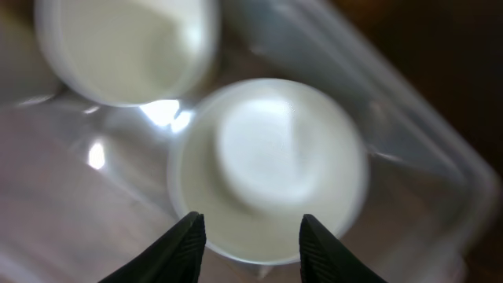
**Question:** Advance the TCP 0.055 metres along its approach direction: would it remain short of the container at <416, 134>?
**Answer:** yes

**Question:** Find the left/right offset of the container at <416, 134> relative to the tips of the gripper.
**Answer:** right: 0.145 metres

